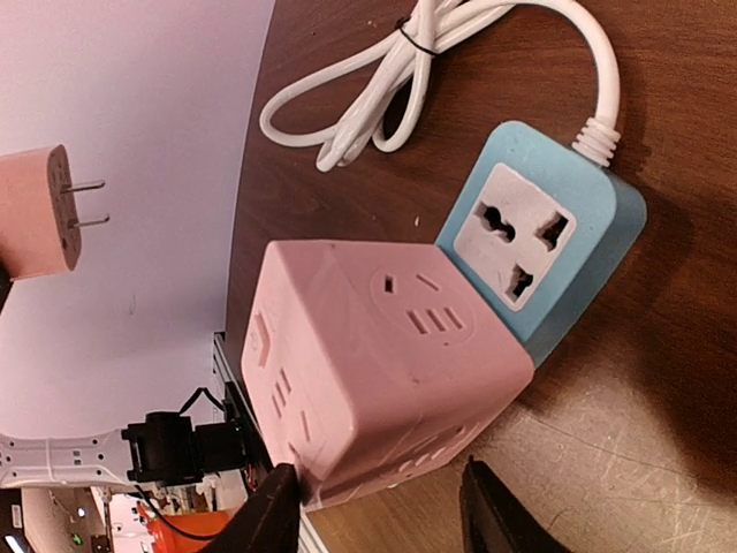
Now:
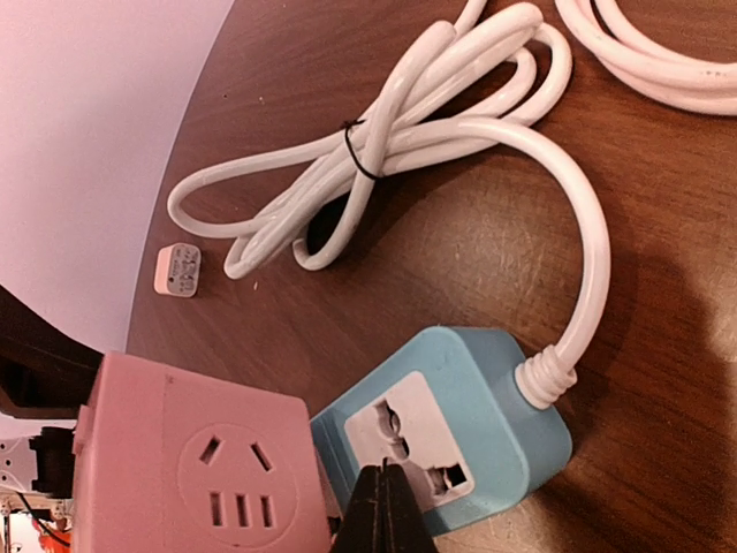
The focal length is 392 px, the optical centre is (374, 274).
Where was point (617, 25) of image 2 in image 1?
out of view
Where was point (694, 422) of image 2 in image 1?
on the gripper
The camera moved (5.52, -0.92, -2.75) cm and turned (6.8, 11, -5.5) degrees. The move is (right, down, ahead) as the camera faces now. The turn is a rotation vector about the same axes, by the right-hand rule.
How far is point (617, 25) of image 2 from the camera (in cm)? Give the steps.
Same point in image 1: out of view, so can't triangulate
Depth: about 8.8 cm
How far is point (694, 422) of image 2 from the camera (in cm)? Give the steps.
Same point in image 1: it moves with the camera, so can't triangulate
Depth: about 6.9 cm
